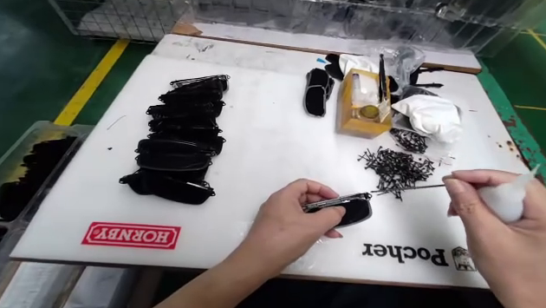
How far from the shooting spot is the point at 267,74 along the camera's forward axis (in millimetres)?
426

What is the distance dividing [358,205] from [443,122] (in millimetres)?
201

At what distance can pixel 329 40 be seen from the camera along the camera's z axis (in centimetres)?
49.7

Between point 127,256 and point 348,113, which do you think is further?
point 348,113

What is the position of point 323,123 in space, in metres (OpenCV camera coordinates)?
(0.074, -0.061, 0.386)

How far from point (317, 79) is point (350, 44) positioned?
167 millimetres

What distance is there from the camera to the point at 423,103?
361 mm

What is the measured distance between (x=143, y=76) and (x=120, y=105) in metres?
0.08

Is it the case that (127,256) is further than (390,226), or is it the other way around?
(390,226)

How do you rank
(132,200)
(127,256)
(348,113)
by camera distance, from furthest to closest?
(348,113) > (132,200) > (127,256)

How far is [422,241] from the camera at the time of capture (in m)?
0.31

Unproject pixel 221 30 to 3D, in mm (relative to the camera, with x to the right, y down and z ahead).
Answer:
(-97, -310, 483)

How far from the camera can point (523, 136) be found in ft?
1.43

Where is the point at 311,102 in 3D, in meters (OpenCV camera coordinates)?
(0.058, -0.103, 0.396)

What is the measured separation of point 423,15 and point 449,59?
12.7cm

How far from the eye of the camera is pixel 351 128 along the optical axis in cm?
34.5

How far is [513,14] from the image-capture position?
0.43m

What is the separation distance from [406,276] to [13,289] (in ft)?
2.61

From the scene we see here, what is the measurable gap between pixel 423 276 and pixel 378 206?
9.9cm

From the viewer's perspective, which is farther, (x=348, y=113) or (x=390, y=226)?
(x=348, y=113)

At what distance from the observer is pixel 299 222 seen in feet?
0.80

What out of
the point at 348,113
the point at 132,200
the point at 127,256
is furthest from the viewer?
the point at 348,113

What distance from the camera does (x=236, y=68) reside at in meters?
0.43
